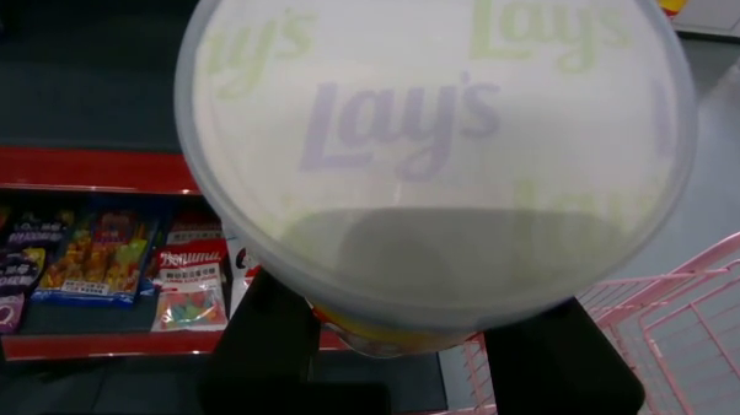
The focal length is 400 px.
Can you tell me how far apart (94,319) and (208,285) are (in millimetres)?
195

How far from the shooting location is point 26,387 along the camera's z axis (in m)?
0.957

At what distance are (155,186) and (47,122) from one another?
130mm

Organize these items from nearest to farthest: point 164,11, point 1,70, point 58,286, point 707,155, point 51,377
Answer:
point 1,70 → point 164,11 → point 58,286 → point 51,377 → point 707,155

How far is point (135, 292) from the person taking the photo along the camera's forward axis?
716 mm

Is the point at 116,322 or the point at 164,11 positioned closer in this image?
the point at 164,11

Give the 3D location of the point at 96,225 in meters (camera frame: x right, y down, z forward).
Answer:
(-0.532, 0.035, 0.773)

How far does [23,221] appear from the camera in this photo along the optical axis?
0.782m

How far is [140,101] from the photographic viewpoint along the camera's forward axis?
446mm

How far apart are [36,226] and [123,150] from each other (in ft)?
1.882

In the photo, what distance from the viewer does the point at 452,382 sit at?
118.7cm

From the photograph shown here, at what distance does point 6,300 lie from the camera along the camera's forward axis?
0.679 m

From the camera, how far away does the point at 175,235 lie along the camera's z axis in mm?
803

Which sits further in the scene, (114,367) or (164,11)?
(114,367)

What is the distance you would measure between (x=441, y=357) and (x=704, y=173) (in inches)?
62.06

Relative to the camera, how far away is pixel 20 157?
0.371 m

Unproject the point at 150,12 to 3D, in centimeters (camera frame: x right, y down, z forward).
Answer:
(-31.9, -28.3, 57.9)
